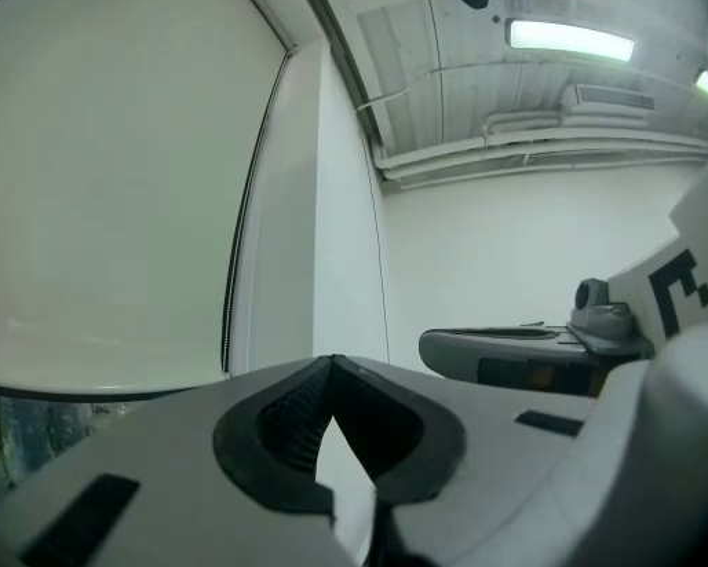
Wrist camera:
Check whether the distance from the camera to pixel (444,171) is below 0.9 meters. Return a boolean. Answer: false
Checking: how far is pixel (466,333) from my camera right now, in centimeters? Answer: 13 centimeters
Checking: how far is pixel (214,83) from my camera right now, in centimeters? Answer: 31 centimeters
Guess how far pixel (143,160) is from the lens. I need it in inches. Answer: 8 inches
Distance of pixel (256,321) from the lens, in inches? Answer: 16 inches
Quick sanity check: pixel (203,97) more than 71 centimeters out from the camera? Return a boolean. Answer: false
